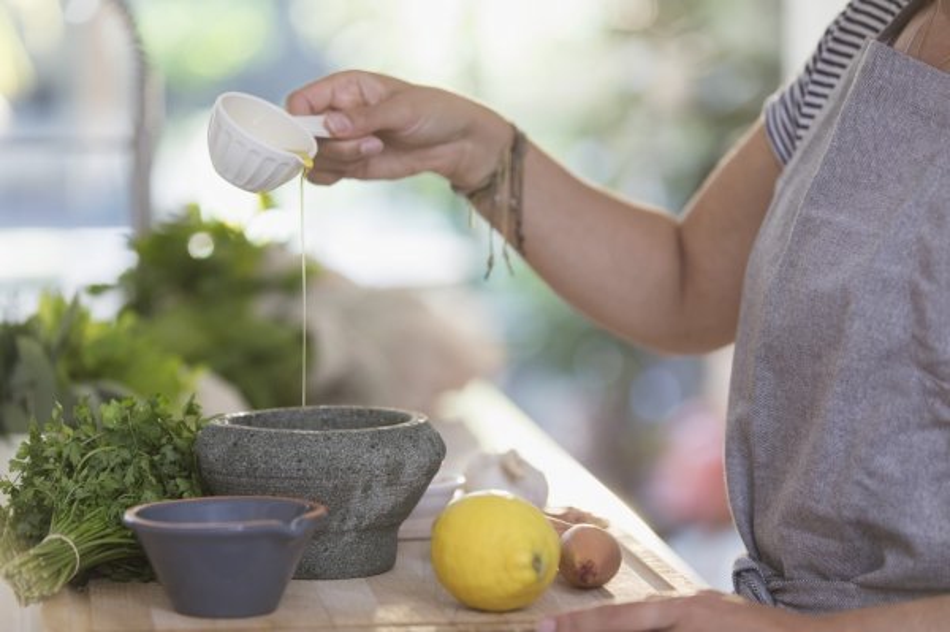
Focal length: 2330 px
Q1. Is the granite mortar bowl at (328, 475) farther from the camera than the spot at (630, 249)?
A. No B. Yes
A1. A

Q2. How far are the spot at (630, 249) and the lemon at (494, 550) from each other?
A. 0.28 m B. 0.50 m
A2. B

Q3. Give the depth of the brown onion at (589, 556) relative to the camera.
A. 0.74 m B. 1.39 m C. 2.62 m
A3. B

Q4. Taking depth into account, what's the distance between the granite mortar bowl at (328, 475) and the brown onion at (589, 556)?
A. 0.32 m B. 0.45 m C. 0.16 m D. 0.23 m
A4. C

Q5. Distance, the spot at (881, 209) to the spot at (906, 460)?
A. 0.69 m B. 0.07 m C. 0.33 m D. 0.16 m
A5. D

Q6. Has the lemon at (494, 550) got more than 0.7 m of space between it and the camera?
A. No B. Yes
A6. B

